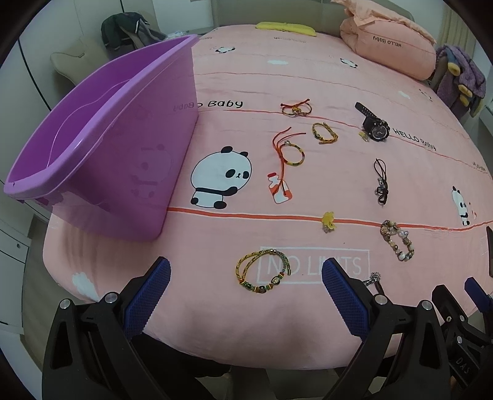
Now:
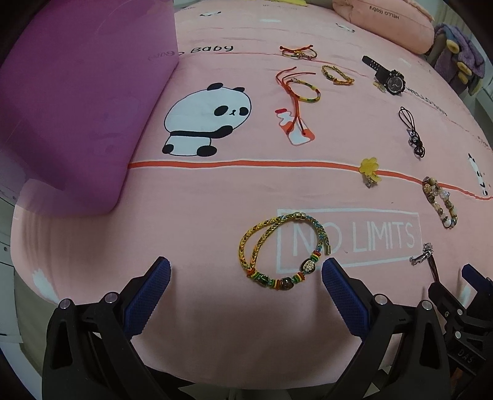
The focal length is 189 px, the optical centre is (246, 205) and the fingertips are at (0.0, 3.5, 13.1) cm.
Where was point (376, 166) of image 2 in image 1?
[332, 218]
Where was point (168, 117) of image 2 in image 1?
[193, 175]
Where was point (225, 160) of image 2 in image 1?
[231, 212]
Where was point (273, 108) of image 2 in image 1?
[266, 172]
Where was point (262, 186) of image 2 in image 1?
[252, 231]
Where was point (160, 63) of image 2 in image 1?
[184, 118]
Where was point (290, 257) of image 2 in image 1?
[265, 274]
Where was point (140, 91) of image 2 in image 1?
[171, 146]
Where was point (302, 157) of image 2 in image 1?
[281, 212]
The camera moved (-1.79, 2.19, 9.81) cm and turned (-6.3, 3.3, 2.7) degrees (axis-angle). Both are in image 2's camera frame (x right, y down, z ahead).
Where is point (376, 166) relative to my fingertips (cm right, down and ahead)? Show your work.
In image 1: (332, 218)
Lens distortion: too large to triangulate
Depth ≈ 13.9 cm
Right of the camera ≈ 11.6 cm
Down from the camera ≈ -3.6 cm
From the fingertips = (right, down, depth) - fingertips = (11.6, -3.6, 13.9) - (0.0, 3.5, 13.1) = (11.6, -7.1, 0.8) cm
Between the fingers? no
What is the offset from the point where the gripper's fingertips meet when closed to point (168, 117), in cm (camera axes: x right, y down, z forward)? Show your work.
In image 1: (193, 175)
Lens distortion: too large to triangulate
Depth ≈ 18.1 cm
Right of the camera ≈ -8.7 cm
Down from the camera ≈ -9.8 cm
From the fingertips = (right, down, depth) - fingertips = (-8.7, -9.8, 18.1) - (0.0, 3.5, 13.1) = (-8.7, -13.3, 5.0) cm
Between the fingers? no
